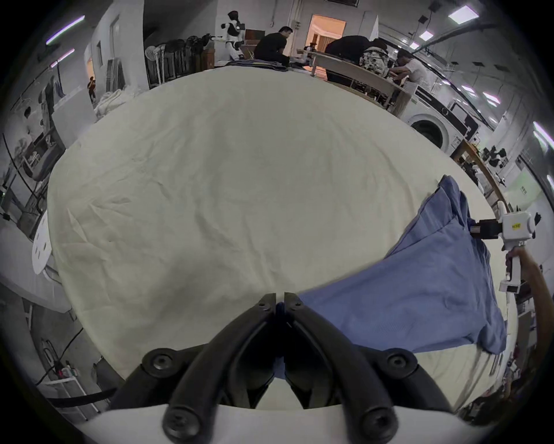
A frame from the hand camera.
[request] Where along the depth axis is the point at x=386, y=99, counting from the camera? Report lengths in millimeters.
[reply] about 1013 mm
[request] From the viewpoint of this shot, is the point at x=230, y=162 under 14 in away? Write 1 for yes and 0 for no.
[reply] 1
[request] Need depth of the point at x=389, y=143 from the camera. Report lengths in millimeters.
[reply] about 329 mm
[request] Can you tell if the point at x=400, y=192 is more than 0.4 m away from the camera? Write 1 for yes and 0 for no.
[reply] 0
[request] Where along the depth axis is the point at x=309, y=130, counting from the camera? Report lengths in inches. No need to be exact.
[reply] about 10 in
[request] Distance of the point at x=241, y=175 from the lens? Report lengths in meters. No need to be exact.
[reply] about 0.18 m
